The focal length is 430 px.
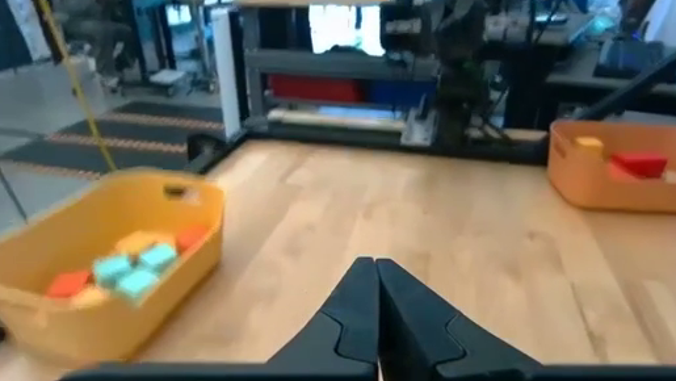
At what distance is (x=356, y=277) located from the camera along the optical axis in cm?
9.2

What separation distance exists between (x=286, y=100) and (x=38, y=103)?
2.87 meters

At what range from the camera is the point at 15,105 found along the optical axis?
401.2cm

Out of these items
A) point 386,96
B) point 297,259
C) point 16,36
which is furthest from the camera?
point 16,36

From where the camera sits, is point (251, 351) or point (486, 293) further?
point (486, 293)

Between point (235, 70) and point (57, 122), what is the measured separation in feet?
6.21

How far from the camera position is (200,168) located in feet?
2.11

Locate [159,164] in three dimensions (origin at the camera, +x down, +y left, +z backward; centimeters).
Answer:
(-17.0, 119.6, -284.6)

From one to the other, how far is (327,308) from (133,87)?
16.593 ft

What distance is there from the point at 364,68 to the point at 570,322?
221.7 centimetres

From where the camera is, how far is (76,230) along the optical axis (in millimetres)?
419

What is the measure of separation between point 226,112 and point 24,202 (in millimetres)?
1329

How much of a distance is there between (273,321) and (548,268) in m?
0.29

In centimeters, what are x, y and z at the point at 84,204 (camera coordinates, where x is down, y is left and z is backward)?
(1.4, 25.8, -42.8)

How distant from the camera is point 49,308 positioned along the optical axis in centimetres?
28.5

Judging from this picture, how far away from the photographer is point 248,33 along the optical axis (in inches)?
104.91

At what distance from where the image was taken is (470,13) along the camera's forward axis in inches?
19.27

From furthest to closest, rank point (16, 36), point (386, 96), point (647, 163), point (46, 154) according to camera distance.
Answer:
point (16, 36) → point (46, 154) → point (386, 96) → point (647, 163)

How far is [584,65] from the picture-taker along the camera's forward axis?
107.2 centimetres

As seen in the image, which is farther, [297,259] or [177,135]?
[177,135]

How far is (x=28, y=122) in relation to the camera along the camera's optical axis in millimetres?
3593

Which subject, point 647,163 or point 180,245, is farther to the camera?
point 647,163

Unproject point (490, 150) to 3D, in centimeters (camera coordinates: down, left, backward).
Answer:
(-6.5, -25.1, -70.6)
